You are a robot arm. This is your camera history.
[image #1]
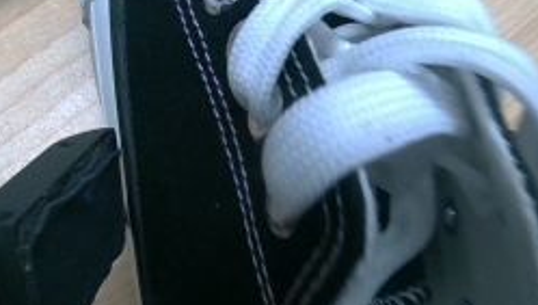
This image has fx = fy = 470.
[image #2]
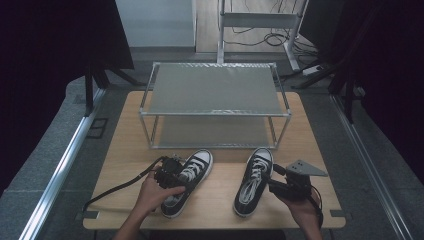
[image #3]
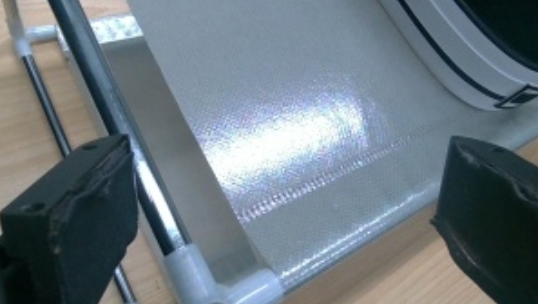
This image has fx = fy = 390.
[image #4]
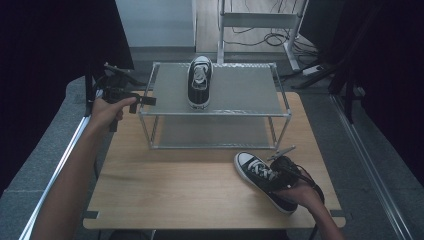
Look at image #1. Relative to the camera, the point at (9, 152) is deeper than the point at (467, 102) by 6.7 centimeters.
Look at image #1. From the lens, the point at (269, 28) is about 7.3 centimeters away.
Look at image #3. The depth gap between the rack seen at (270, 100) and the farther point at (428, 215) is 25.3 centimeters.
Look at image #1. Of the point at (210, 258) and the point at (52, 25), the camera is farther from the point at (52, 25).
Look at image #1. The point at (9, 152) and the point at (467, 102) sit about 11.7 centimeters from each other.
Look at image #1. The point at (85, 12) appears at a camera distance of 11.7 centimeters.
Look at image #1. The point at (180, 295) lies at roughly 9.0 centimeters from the camera.
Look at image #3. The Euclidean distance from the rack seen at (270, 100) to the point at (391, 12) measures 9.1 centimeters.
